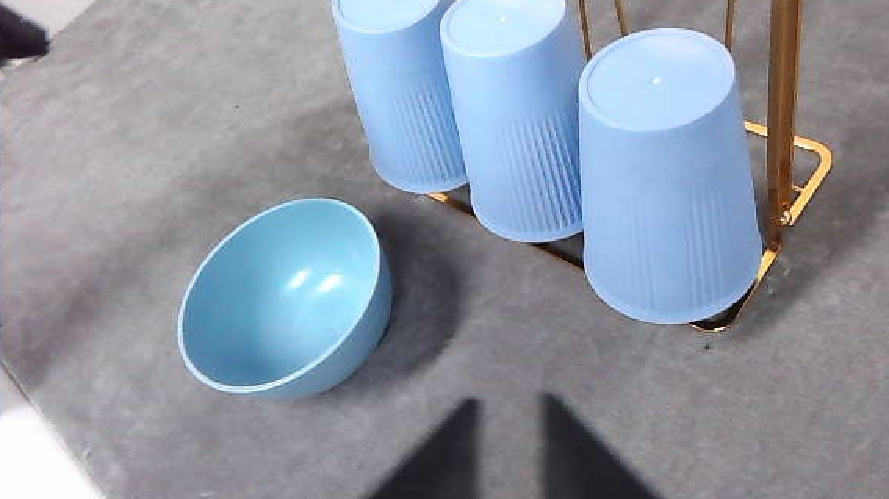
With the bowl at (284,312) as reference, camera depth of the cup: closer.
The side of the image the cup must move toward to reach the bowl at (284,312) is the left.
